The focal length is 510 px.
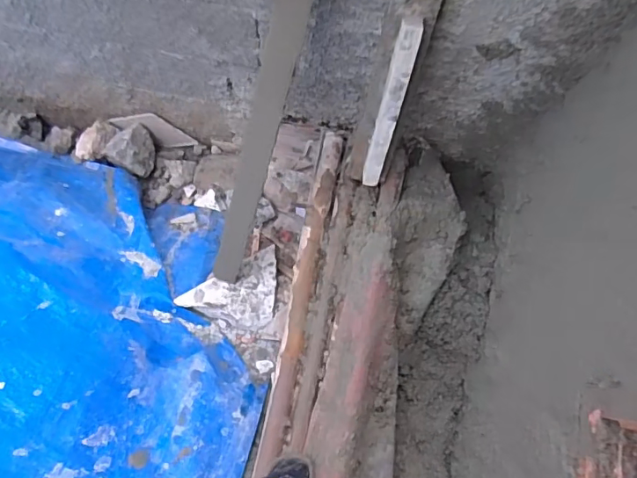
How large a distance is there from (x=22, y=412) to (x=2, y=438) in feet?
0.216

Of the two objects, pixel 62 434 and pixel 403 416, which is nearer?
pixel 62 434

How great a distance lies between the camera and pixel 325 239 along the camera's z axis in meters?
1.254

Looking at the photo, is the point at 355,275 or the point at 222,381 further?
the point at 222,381

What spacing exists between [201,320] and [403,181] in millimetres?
684

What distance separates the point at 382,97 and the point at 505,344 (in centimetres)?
60.4

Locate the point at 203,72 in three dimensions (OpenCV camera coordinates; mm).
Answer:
(-307, -437, 1329)

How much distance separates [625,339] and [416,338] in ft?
2.027

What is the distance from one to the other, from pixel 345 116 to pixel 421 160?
23.6cm

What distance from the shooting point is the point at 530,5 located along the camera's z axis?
3.225 feet

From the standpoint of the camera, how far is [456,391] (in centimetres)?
136.3

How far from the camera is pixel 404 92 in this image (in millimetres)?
1042

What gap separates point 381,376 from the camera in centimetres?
120.4

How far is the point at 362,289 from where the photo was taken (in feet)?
3.936

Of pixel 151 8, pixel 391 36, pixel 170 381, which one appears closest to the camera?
pixel 391 36

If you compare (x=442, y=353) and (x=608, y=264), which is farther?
(x=442, y=353)

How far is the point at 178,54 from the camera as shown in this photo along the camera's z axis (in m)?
1.287

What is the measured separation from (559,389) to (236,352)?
830mm

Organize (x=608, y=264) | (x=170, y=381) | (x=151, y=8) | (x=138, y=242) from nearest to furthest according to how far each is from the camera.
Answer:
(x=608, y=264) < (x=151, y=8) < (x=170, y=381) < (x=138, y=242)

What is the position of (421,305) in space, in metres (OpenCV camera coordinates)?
(0.255, 0.171, 1.324)

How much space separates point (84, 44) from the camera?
1317 mm

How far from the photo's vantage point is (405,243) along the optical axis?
51.05 inches

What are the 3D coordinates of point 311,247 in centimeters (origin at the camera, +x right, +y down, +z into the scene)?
(-2.3, 2.2, 123.4)
